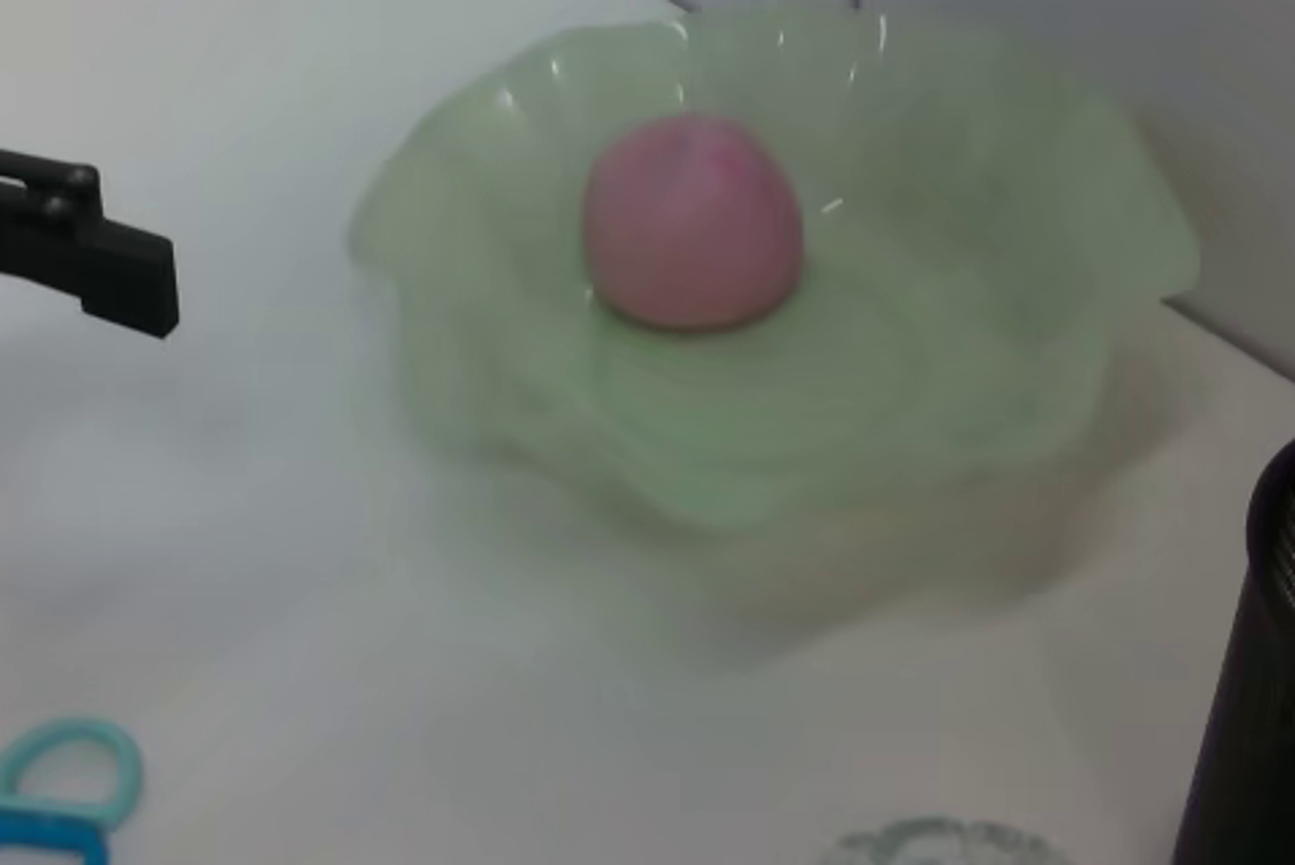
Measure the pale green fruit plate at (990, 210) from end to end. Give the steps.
Real size: about 19.8 cm
Opposite edges: (400, 334), (1155, 170)
Size in the image = sqrt((1155 - 400)^2 + (334 - 170)^2) = 773 px
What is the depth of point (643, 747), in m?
0.370
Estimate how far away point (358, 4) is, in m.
0.662
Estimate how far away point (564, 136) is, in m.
0.499
